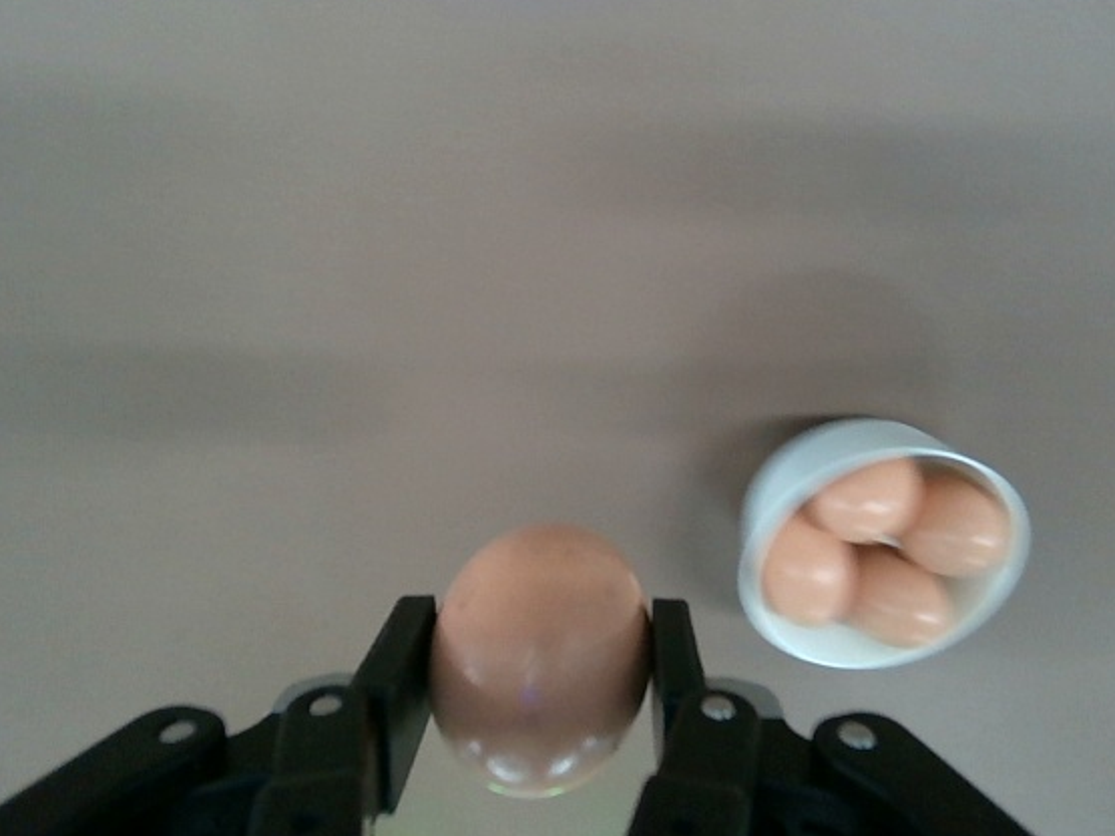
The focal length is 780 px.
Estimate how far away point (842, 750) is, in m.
0.10
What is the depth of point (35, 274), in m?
0.29
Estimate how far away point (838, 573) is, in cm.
32.1
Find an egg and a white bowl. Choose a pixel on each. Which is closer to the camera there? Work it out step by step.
Egg: pixel (541, 638), depth ≈ 14.0 cm
White bowl: pixel (840, 447), depth ≈ 32.0 cm
Depths: 14.0 < 32.0
Answer: egg
